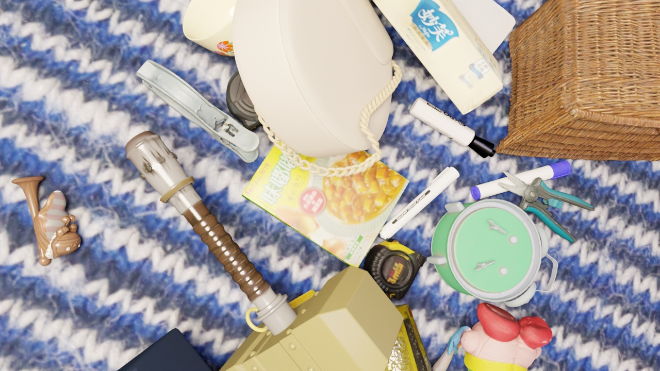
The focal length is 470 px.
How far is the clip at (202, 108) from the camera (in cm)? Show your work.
Edges: (140, 66), (258, 155)
Physical span across the line of sight ≈ 17.6 cm
Apparent span = √((258 − 140)² + (155 − 66)²) = 148 px
Depth = focal length × physical span ÷ apparent span = 470 × 17.6 ÷ 148 = 55.9 cm
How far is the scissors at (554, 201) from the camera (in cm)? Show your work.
Edges: (504, 172), (575, 241)
Physical span across the line of sight ≈ 13.2 cm
Apparent span = √((575 − 504)² + (241 − 172)²) = 99 px
Depth = focal length × physical span ÷ apparent span = 470 × 13.2 ÷ 99 = 62.7 cm
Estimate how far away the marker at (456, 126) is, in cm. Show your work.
Edges: (412, 104), (493, 154)
Physical span across the line of sight ≈ 12.6 cm
Apparent span = √((493 − 412)² + (154 − 104)²) = 95 px
Depth = focal length × physical span ÷ apparent span = 470 × 12.6 ÷ 95 = 62.3 cm
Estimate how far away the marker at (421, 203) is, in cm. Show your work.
Edges: (381, 238), (455, 168)
Physical span across the line of sight ≈ 13.1 cm
Apparent span = √((455 − 381)² + (238 − 168)²) = 102 px
Depth = focal length × physical span ÷ apparent span = 470 × 13.1 ÷ 102 = 60.4 cm
